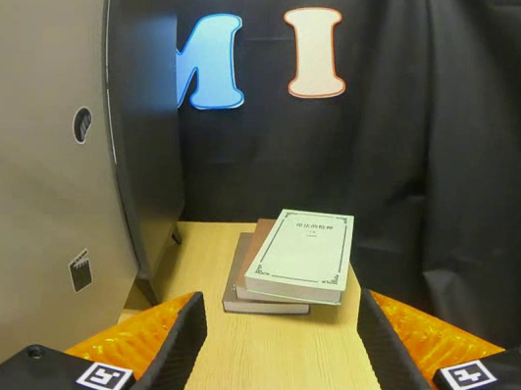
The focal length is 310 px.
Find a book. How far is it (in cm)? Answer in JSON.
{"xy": [298, 270], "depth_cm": 49.1}
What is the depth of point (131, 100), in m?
0.414
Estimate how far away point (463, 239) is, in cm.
69.8
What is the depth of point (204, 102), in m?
0.795
